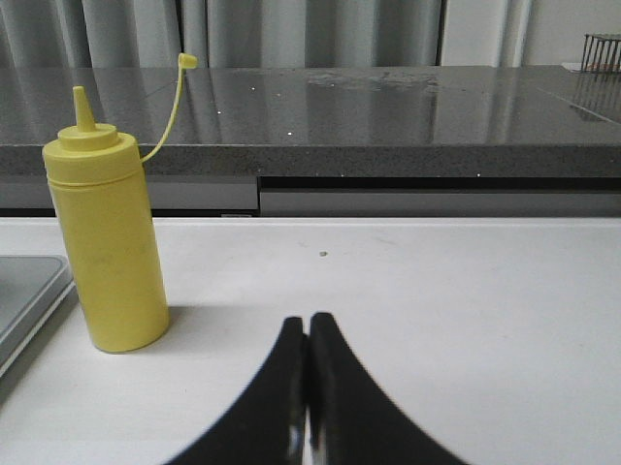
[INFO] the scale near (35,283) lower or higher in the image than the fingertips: higher
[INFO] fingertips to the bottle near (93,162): 250 mm
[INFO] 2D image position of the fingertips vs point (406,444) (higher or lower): higher
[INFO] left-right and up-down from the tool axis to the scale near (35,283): left: 234 mm, then down: 120 mm
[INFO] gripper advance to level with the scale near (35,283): 261 mm
